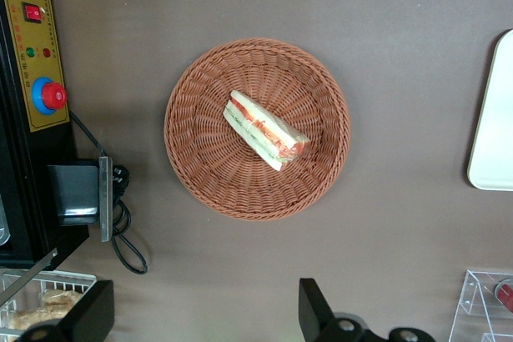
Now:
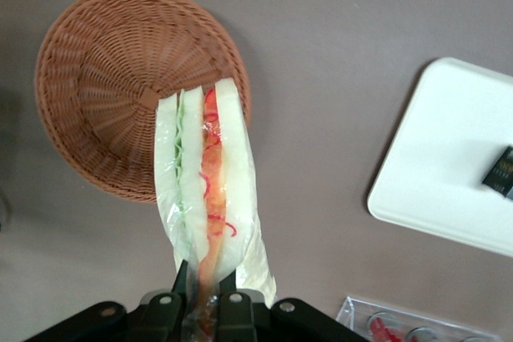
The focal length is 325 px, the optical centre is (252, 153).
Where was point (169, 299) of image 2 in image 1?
on the gripper
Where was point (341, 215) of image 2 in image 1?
[444, 194]
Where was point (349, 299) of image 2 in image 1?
[470, 272]
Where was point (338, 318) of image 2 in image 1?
[462, 293]
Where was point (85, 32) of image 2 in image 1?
[195, 89]
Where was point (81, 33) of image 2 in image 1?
[193, 91]
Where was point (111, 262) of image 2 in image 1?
[242, 280]
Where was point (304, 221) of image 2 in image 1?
[410, 207]
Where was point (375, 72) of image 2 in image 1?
[449, 57]
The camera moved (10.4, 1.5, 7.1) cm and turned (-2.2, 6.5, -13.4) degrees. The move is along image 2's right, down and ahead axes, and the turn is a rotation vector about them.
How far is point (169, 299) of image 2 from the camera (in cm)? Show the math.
In image 1: it moves with the camera, so can't triangulate
Depth by eye ≈ 11.9 cm
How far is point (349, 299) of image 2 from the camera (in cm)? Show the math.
In image 1: (470, 272)
Lens distortion: small
With the camera's turn undone = (470, 272) rotated by (2.2, -6.5, 13.4) degrees = (389, 291)
Shift in x = 389 - 349 = 40 px
Pixels from centre = 389 - 252 = 137 px
Depth = (focal length * move right - pixels from centre * move ahead) / shift = (325 * 10.4 - 137 * 7.1) / 40 = (3380 - 972.7) / 40 = 2407.3 / 40 = 60.2 cm
